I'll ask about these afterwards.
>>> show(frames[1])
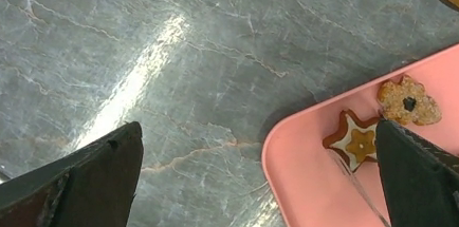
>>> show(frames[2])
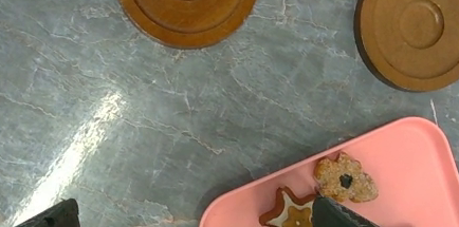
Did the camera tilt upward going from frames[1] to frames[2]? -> yes
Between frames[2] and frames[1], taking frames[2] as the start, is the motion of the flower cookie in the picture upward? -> yes
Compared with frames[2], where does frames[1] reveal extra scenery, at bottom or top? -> bottom
